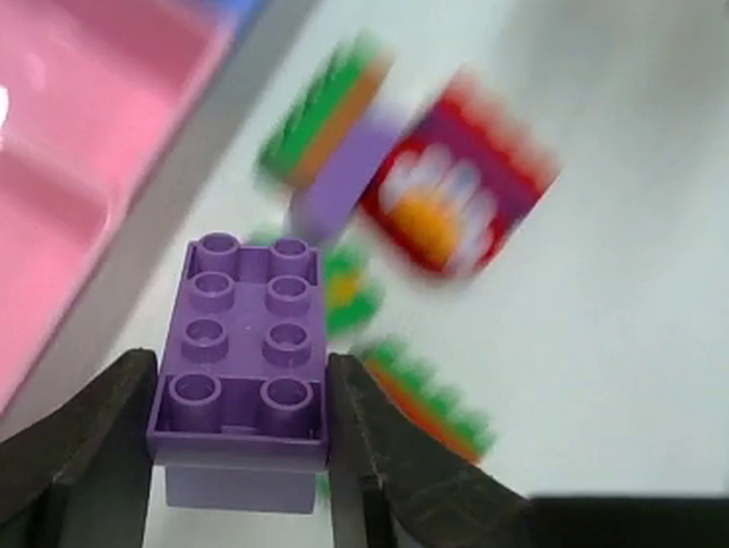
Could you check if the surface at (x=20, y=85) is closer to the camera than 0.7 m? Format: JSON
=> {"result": true}
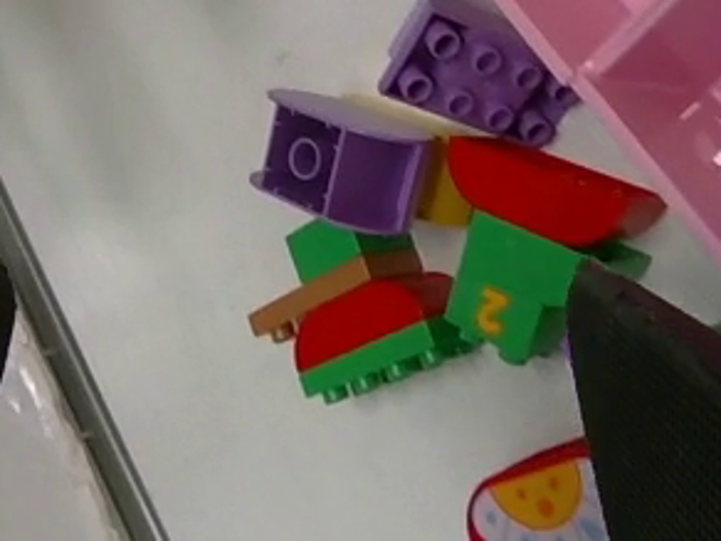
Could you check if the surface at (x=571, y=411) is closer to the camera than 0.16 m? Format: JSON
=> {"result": false}
